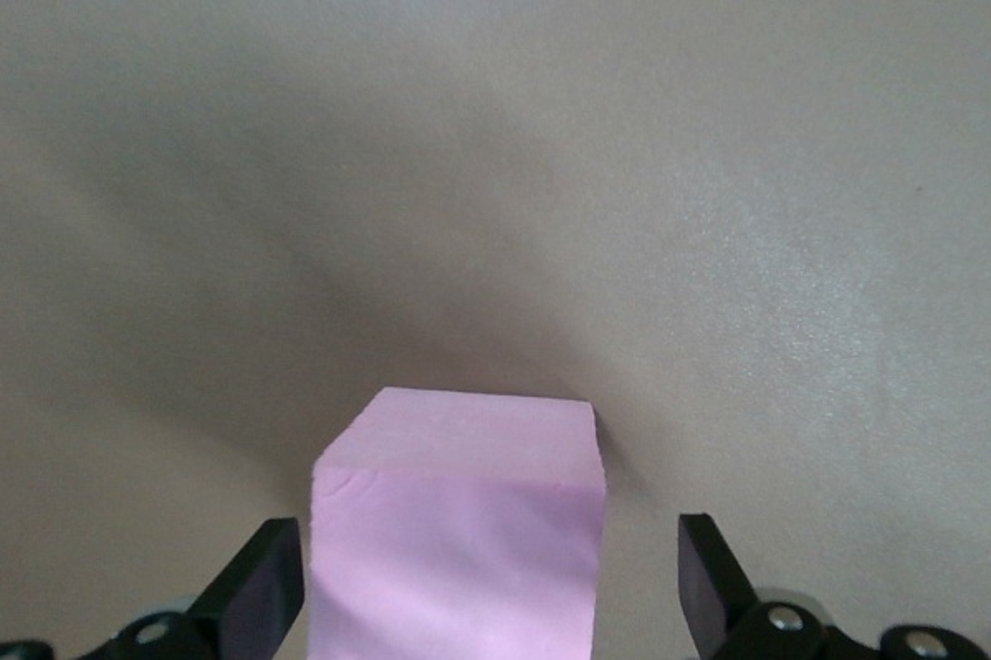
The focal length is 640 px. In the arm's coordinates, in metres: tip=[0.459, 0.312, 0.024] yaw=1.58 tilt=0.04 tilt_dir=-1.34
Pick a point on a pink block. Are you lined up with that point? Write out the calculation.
Pink block: pixel (457, 502)
Spot straight below the gripper: (491, 526)
Gap right in the image ~ -0.004 m
Gap up in the image ~ 0.022 m
Image right, in the arm's axes = (cos(yaw), sin(yaw)) = (cos(1.58), sin(1.58)) = (-0.009, 1.000)
Image up, in the arm's axes = (-sin(yaw), cos(yaw)) = (-1.000, -0.009)
Move = gap right * image right + gap up * image up = -0.004 * (-0.009, 1.000) + 0.022 * (-1.000, -0.009) = (-0.022, -0.004) m
Goal = tip + move = (0.459, 0.312) + (-0.022, -0.004) = (0.437, 0.308) m
Length of the move = sqrt((-0.022)**2 + (-0.004)**2) = 0.022 m
Lined up (within 0.02 m)? 0.022 >= 0.02, so no
